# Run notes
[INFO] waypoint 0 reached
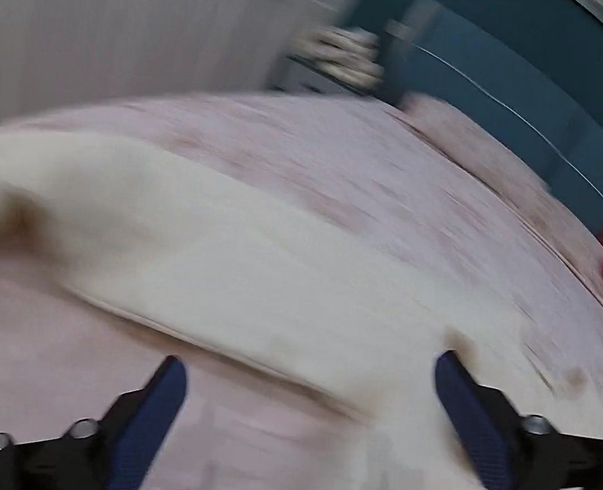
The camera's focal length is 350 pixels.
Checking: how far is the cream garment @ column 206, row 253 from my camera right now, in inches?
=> Approximately 9.8in
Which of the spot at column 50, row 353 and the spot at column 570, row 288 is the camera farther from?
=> The spot at column 570, row 288
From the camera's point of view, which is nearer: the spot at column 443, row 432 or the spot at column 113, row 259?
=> The spot at column 113, row 259
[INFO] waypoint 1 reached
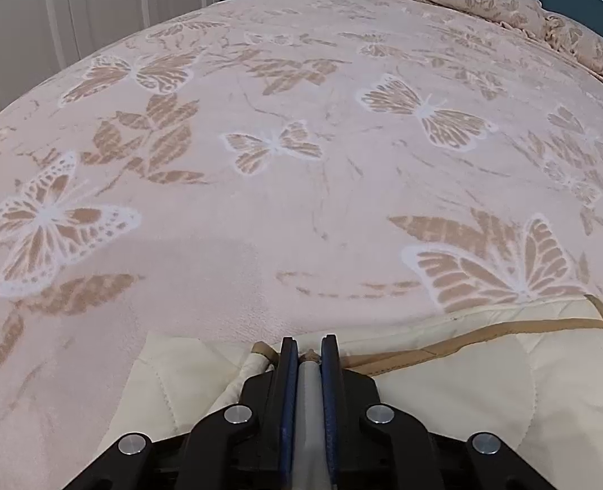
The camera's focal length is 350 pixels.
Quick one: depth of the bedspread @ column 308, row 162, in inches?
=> Approximately 8.4in
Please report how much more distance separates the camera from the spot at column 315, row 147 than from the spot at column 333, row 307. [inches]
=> Approximately 3.1in
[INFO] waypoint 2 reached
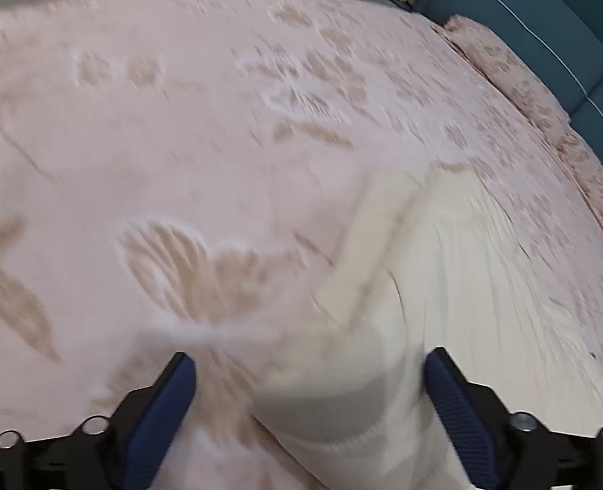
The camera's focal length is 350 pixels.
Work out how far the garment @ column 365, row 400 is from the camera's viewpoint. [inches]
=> Approximately 4.1in
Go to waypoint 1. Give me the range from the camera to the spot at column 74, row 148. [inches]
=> Approximately 8.3in
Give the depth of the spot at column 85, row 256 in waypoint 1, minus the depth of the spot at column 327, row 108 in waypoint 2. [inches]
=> -5.6in
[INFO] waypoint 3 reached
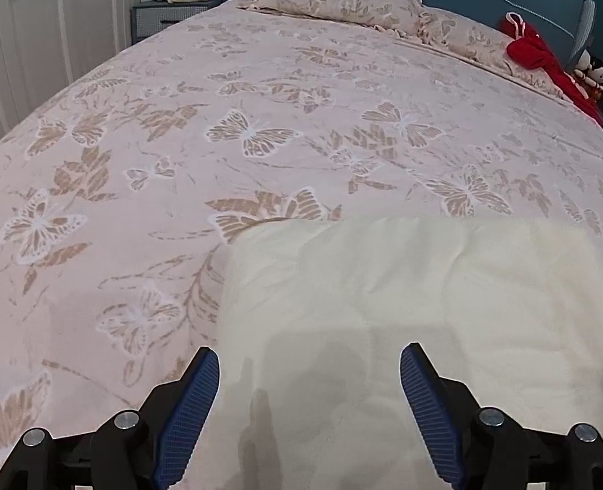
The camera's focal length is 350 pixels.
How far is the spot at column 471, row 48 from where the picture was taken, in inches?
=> Approximately 43.0in
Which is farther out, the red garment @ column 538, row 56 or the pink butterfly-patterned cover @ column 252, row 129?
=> The red garment
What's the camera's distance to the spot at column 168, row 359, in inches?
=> Approximately 9.7in
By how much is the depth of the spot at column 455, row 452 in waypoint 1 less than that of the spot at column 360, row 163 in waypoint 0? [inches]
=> 21.9in
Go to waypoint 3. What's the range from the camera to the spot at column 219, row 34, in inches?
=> Approximately 32.7in
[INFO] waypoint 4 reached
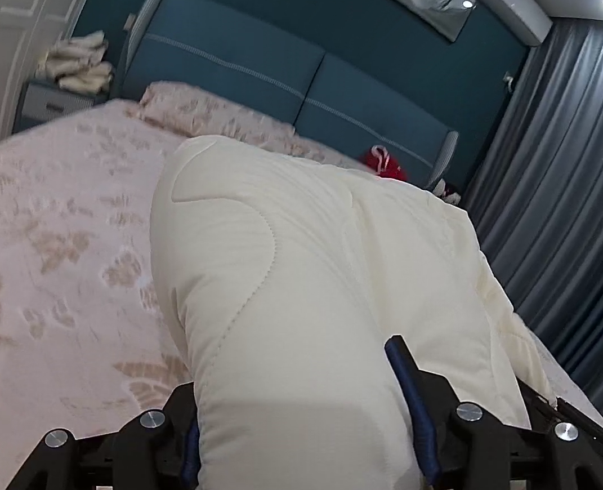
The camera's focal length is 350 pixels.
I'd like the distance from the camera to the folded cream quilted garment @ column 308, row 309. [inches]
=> Approximately 4.0in
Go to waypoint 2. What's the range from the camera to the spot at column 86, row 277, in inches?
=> Approximately 4.7in
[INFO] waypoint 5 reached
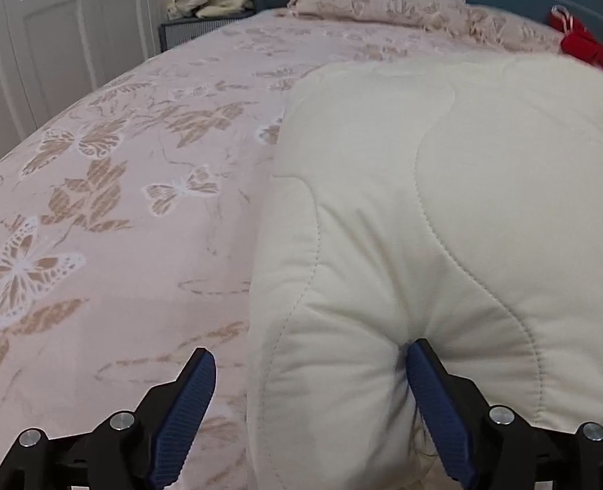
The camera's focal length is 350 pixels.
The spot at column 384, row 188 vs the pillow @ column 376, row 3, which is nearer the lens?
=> The spot at column 384, row 188
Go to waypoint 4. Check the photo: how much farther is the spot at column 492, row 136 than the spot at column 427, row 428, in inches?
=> Approximately 82.9in
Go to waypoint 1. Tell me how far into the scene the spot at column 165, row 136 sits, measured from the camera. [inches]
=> Approximately 8.8in
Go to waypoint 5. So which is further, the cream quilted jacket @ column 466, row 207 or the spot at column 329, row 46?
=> The spot at column 329, row 46
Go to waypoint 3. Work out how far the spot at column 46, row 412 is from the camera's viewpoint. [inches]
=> Approximately 7.5in
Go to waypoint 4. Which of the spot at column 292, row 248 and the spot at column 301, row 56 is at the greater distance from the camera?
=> The spot at column 301, row 56
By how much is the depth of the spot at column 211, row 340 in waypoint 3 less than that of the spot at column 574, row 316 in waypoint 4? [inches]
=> 39.6in
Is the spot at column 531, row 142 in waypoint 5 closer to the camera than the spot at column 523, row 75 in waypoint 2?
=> Yes
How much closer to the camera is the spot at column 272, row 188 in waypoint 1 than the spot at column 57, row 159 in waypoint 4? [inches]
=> 15.7in
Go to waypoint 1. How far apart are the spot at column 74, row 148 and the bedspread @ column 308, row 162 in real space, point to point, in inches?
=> Approximately 6.8in
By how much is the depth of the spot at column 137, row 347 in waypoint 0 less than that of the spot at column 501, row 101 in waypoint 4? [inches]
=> 74.3in
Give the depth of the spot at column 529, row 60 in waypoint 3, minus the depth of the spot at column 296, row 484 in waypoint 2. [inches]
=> 37.2in
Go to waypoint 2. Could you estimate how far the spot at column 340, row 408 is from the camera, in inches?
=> Approximately 4.1in
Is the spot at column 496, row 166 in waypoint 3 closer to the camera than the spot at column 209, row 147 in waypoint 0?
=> No
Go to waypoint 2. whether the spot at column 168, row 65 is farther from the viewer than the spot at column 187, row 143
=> Yes
